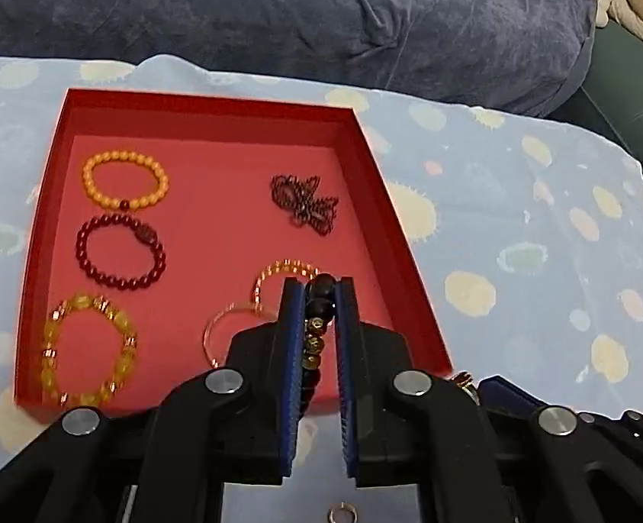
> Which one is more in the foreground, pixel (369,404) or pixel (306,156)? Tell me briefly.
Between pixel (306,156) and pixel (369,404), the nearer to the camera turns out to be pixel (369,404).
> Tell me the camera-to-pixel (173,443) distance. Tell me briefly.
From the viewpoint of this photo, pixel (173,443) is 0.067 m away.
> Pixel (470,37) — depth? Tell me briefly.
Along the camera's viewing axis, pixel (470,37) is 0.908 m out.
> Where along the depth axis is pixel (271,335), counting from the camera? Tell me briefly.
In camera coordinates, pixel (271,335) has a depth of 0.103 m.
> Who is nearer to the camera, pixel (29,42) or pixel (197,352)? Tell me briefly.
Of the two, pixel (29,42) and pixel (197,352), the one nearest the camera is pixel (197,352).
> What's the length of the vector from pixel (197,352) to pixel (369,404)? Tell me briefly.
Pixel (197,352) and pixel (369,404) are 0.219 m apart.
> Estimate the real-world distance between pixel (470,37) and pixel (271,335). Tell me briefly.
A string stretched from pixel (470,37) to pixel (271,335) would measure 1.006 m.
